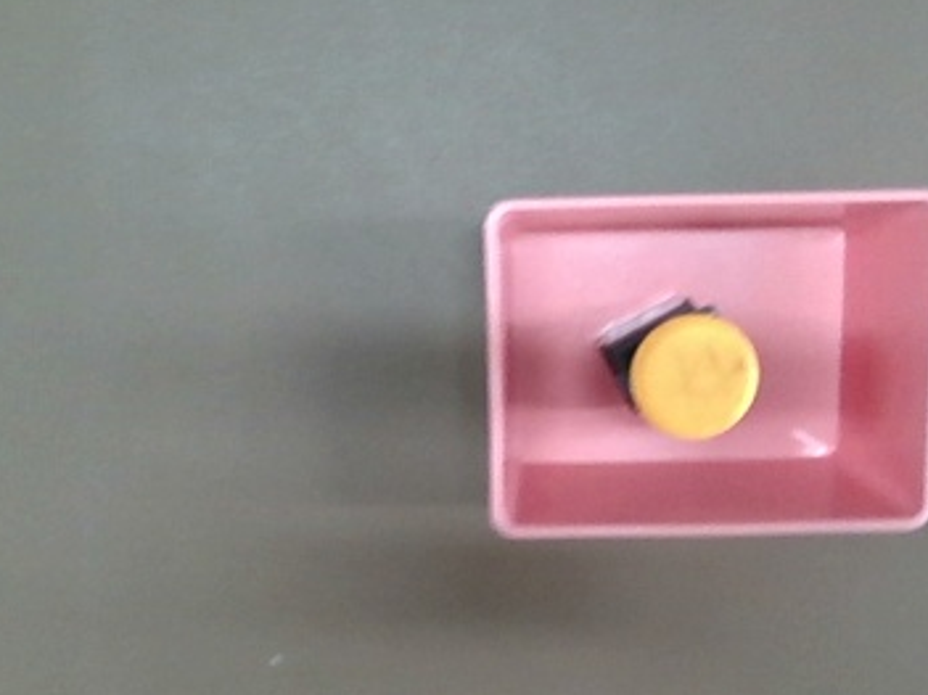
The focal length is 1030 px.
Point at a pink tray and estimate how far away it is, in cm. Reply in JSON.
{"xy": [892, 363], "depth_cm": 35.3}
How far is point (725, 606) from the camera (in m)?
0.413
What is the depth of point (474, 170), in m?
0.386
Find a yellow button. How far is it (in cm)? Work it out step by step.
Location: (696, 373)
Opposite edges: (630, 376), (760, 376)
Size in pixels = 760 - 630 = 130 px
Real size: about 4.0 cm
Distance = focal length * real size / size in pixels = 1030 * 4.0 / 130 = 31.7 cm
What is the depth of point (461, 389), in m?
0.401
